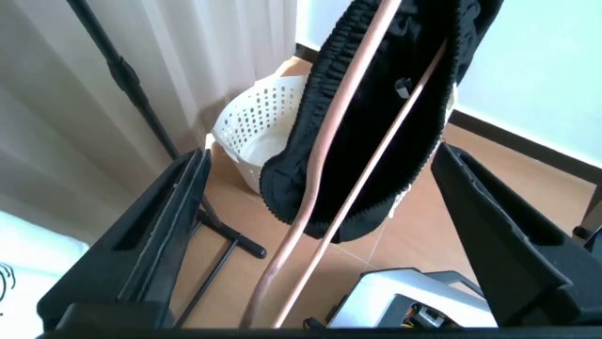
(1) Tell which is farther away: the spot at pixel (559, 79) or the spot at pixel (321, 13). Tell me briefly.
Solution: The spot at pixel (321, 13) sits farther back.
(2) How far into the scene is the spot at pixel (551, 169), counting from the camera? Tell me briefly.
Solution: Close to 127.0 cm.
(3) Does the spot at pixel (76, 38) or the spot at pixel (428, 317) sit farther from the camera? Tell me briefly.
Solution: The spot at pixel (428, 317), by depth.
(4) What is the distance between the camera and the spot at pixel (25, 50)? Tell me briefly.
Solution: 58.8 cm or so.
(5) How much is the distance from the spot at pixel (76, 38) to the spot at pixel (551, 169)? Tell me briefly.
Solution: About 167.0 cm apart.
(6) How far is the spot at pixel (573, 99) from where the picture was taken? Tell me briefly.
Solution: Estimated at 107.8 cm.
